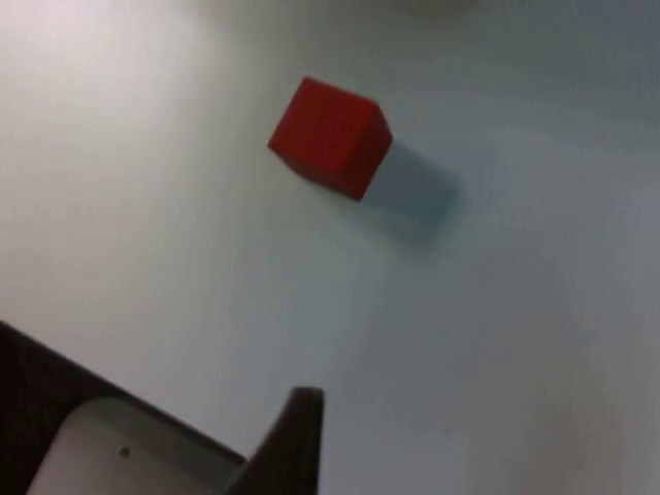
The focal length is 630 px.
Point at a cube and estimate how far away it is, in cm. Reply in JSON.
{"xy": [333, 136], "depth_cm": 34.1}
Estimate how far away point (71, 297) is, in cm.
43.7
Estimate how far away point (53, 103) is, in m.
0.47
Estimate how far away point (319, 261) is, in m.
0.39
